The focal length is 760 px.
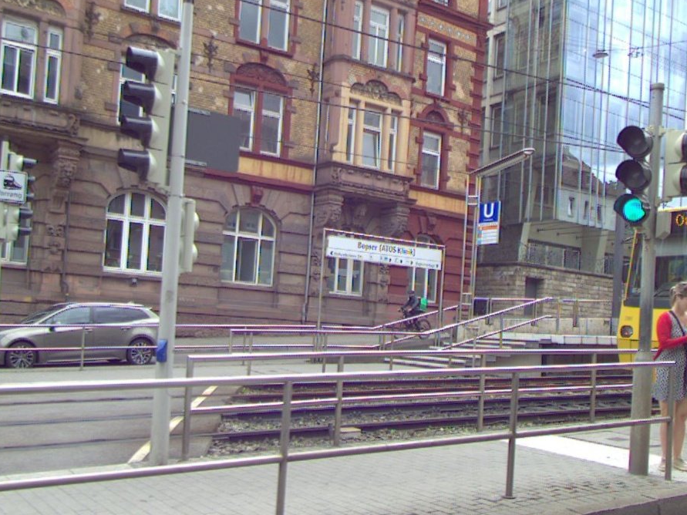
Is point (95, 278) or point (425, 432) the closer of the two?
point (425, 432)

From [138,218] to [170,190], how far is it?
18838 mm

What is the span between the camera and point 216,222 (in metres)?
25.7

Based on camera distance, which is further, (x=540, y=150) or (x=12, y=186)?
(x=540, y=150)

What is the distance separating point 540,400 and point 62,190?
1578 centimetres

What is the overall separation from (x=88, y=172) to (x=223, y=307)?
20.1 feet

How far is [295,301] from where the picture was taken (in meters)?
27.4

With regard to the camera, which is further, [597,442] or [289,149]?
[289,149]

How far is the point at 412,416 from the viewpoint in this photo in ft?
31.8

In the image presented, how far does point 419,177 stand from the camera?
31419 millimetres

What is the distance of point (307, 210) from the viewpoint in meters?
27.8

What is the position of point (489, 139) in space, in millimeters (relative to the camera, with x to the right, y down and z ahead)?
(7389, -5742, 39467)

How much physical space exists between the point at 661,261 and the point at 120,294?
51.0ft

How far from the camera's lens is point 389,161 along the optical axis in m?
29.2

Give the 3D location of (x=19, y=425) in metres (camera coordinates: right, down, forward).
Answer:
(-3.45, 1.71, 7.83)

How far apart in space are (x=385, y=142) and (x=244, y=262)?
23.4ft

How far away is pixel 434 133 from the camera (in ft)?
105

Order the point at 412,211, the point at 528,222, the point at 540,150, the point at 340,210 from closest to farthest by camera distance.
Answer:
the point at 340,210 → the point at 412,211 → the point at 540,150 → the point at 528,222

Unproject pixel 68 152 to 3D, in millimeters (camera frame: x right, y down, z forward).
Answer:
(-8058, -2944, 21877)

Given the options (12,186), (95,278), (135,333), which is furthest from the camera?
(95,278)

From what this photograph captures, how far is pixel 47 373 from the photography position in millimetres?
13072

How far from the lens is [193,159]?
6737 millimetres

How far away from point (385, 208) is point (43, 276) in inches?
507
